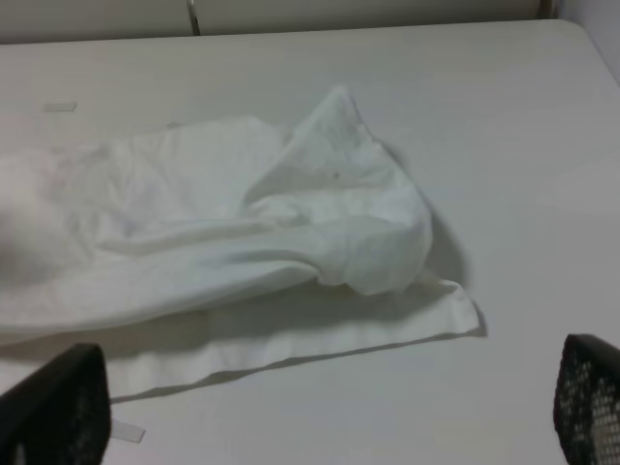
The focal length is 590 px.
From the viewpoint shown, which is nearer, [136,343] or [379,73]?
[136,343]

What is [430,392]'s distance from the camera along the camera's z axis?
385 millimetres

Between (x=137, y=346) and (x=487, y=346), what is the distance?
0.240 meters

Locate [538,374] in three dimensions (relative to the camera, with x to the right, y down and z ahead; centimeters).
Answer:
(14.9, 9.3, 39.2)

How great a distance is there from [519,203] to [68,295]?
0.355 metres

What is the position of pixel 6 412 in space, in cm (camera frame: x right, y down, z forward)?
(-4.7, 2.8, 9.2)

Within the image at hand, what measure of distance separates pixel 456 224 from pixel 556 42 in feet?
0.978

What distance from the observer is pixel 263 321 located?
417 millimetres

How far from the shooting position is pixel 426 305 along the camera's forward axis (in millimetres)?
426

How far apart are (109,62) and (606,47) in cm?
52.1

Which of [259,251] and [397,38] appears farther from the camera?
[397,38]

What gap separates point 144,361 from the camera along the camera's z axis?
1.312 ft

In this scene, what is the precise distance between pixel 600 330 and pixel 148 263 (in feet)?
1.037

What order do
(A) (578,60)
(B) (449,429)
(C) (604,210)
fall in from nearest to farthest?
1. (B) (449,429)
2. (C) (604,210)
3. (A) (578,60)

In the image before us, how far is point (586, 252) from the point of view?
0.459 meters

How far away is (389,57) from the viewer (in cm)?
63.4

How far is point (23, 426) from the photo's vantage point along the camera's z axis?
95mm

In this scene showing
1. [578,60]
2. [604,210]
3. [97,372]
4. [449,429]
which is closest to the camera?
[97,372]

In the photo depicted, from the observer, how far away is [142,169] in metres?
0.510

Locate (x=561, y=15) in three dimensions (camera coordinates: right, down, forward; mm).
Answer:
(293, -255, 702)

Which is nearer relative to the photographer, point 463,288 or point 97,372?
point 97,372

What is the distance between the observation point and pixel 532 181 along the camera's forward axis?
20.09 inches

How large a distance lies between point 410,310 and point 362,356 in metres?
0.050
